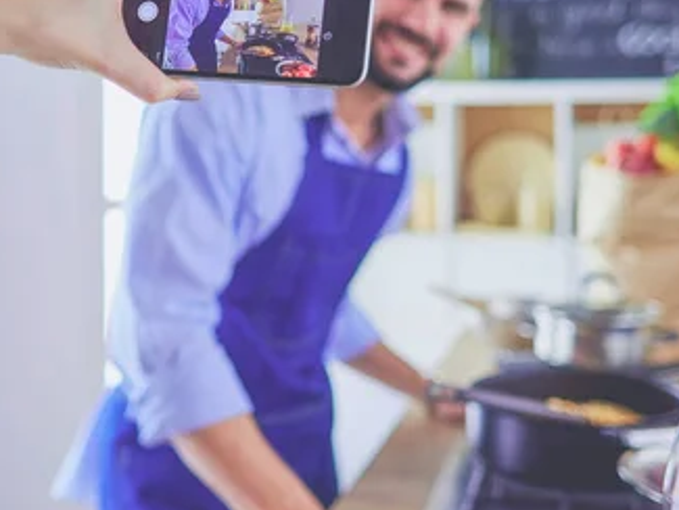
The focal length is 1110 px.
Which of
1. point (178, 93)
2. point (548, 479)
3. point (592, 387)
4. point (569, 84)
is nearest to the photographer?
point (178, 93)

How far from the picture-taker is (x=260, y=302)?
44.3 inches

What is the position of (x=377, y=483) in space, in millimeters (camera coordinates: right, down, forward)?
(34, 209, 1015)

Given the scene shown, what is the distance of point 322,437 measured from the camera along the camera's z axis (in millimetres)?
1232

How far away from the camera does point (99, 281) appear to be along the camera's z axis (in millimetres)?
956

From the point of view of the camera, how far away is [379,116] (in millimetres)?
1293

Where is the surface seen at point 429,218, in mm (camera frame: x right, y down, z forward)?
(233, -95, 2866)

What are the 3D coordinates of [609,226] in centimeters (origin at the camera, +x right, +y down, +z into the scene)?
(49, -5, 199)

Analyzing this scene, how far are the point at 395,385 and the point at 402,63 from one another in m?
0.40

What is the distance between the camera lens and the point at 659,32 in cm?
275

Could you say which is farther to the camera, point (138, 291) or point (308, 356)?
point (308, 356)

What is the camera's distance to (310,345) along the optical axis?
3.94ft

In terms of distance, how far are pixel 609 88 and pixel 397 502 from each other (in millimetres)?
1918

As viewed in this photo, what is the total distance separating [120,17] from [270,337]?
2.27 ft

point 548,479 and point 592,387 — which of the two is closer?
point 548,479

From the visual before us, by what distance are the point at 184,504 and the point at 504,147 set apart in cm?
198

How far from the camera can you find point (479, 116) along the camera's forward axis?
2.94 metres

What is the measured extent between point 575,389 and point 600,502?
0.19 m

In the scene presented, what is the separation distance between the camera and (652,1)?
2.75 metres

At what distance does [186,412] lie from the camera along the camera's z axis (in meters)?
0.92

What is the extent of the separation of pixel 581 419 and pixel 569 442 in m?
0.02

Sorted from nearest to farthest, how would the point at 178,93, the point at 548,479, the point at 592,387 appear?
1. the point at 178,93
2. the point at 548,479
3. the point at 592,387
